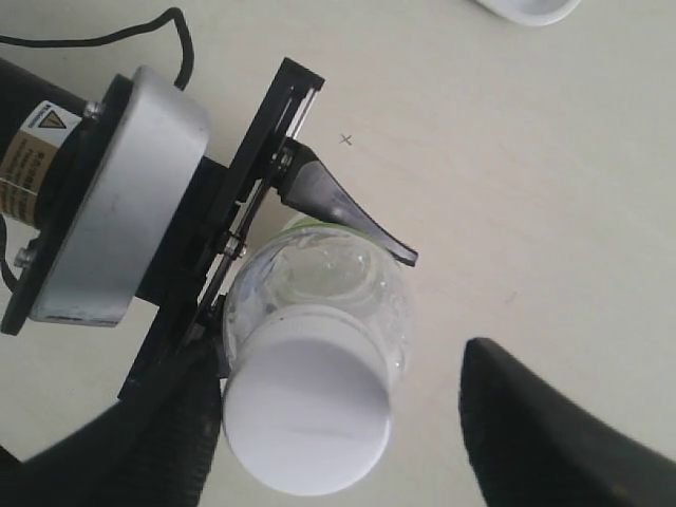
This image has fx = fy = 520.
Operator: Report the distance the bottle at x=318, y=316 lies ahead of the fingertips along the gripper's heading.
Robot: Approximately 1.1 cm.
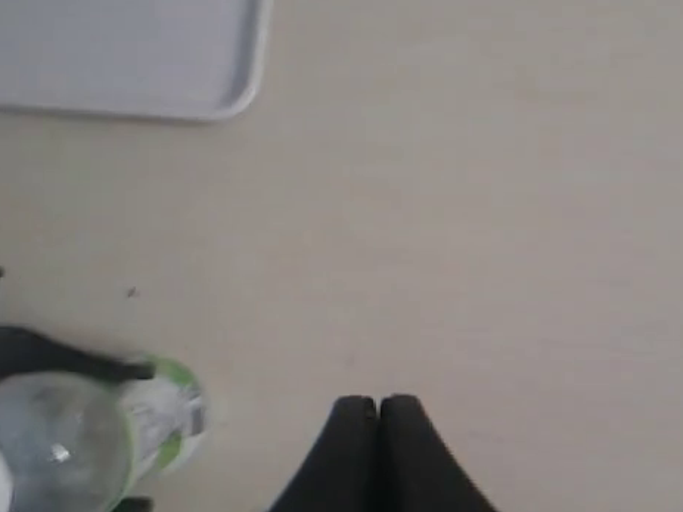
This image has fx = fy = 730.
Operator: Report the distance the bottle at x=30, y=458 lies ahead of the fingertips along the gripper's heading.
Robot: Approximately 11.1 cm.
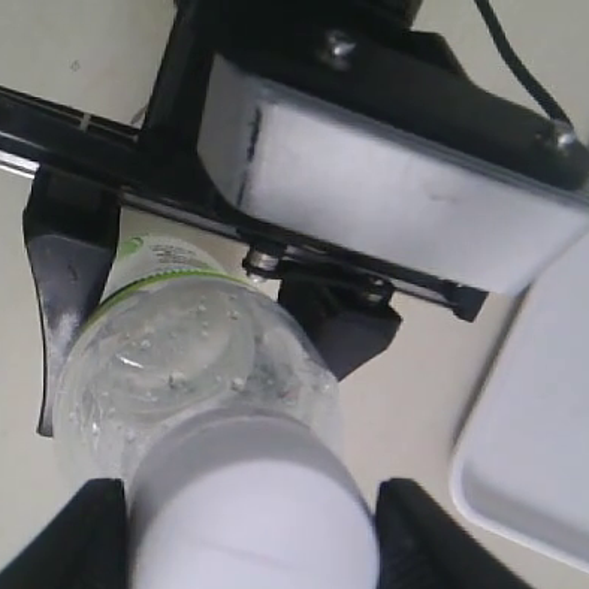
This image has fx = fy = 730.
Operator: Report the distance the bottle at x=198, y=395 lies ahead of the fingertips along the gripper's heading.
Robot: Approximately 3.1 cm.
